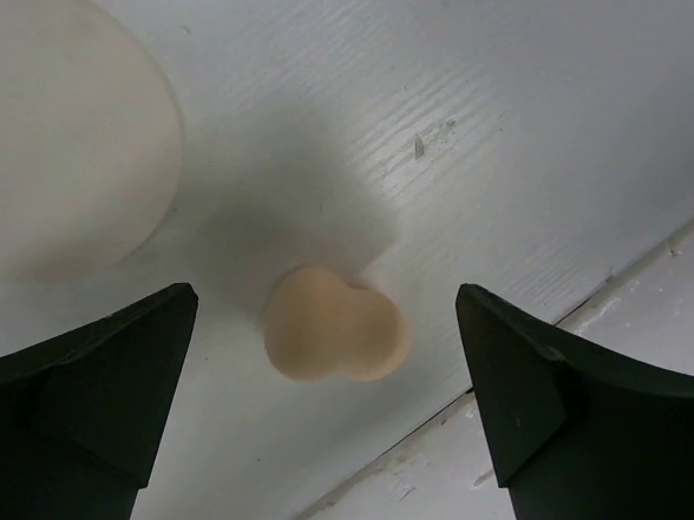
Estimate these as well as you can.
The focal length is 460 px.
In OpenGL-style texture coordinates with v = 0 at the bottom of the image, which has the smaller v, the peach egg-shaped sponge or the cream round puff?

the peach egg-shaped sponge

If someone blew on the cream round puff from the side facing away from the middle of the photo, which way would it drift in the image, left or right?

right

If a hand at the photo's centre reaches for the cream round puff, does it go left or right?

left

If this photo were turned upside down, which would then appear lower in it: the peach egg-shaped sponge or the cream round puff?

the cream round puff

